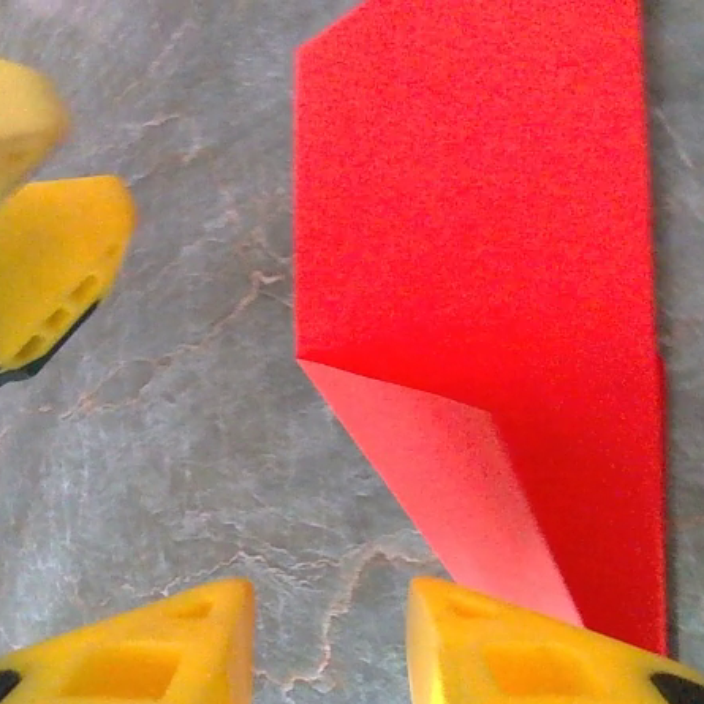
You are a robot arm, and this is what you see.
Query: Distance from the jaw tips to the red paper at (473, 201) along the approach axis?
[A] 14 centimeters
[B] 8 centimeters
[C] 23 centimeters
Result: [B] 8 centimeters
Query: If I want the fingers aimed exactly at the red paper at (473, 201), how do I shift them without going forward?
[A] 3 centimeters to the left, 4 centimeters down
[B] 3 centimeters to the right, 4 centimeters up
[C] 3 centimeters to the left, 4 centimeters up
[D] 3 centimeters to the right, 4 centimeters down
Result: [B] 3 centimeters to the right, 4 centimeters up
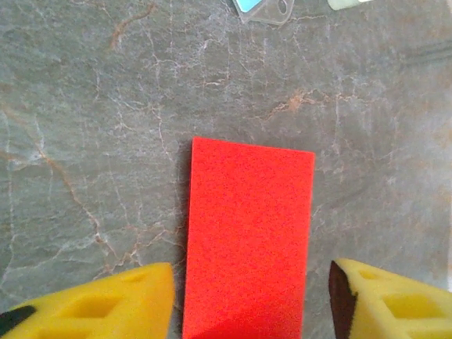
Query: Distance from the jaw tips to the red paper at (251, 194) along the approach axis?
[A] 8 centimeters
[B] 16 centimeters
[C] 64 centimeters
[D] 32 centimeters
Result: [A] 8 centimeters
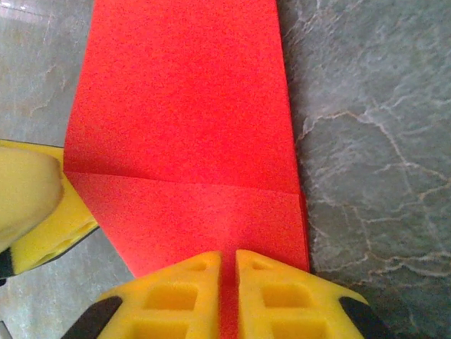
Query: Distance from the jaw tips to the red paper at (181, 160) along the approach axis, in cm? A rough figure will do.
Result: 2 centimeters.
